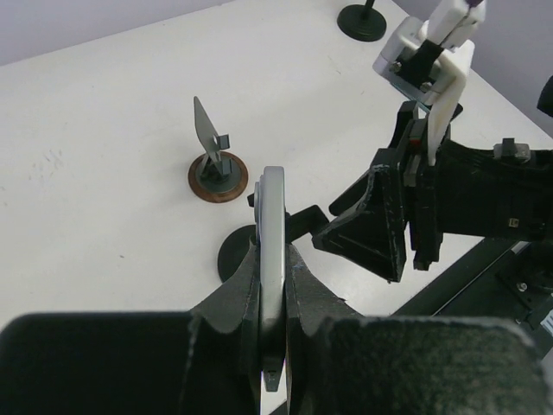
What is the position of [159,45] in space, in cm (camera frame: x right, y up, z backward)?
(-22.9, 32.2, -64.7)

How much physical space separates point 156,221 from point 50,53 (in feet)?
1.304

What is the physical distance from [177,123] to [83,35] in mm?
268

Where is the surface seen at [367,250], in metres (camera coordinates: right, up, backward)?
(0.067, -0.028, -0.255)

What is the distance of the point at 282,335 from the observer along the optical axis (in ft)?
0.312

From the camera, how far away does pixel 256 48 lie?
2.225 ft

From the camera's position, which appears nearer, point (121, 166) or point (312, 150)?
point (121, 166)

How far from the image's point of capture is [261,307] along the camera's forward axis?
3.70 inches

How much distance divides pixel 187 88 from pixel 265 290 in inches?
23.13

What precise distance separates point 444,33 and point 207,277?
0.390 meters

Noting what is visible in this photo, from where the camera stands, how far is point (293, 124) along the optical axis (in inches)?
23.73

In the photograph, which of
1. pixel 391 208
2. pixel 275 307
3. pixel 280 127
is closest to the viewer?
pixel 275 307

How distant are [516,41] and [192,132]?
27.31 inches

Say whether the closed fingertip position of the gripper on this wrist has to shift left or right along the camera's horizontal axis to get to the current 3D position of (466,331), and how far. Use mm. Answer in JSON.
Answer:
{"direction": "right", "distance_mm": 20}

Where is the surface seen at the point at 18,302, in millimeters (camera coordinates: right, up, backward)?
(-324, -111, -417)

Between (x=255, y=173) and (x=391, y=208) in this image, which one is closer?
(x=391, y=208)

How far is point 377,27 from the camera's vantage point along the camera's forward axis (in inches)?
29.42

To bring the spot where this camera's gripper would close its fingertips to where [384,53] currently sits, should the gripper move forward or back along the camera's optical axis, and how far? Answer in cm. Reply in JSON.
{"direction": "forward", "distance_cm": 2.7}

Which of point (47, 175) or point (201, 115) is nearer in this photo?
point (201, 115)

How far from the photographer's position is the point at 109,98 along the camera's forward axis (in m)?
0.575

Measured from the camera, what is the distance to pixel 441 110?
0.600 ft

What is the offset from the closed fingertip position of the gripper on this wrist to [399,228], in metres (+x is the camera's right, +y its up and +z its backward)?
(0.079, 0.007, -0.068)

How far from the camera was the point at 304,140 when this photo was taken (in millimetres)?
590

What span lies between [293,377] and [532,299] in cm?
59.0

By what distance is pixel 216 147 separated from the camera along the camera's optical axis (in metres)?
0.462

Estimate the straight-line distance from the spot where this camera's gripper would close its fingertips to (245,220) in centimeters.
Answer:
36.1

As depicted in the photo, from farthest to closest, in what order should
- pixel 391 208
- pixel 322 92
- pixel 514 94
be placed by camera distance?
pixel 514 94 → pixel 322 92 → pixel 391 208
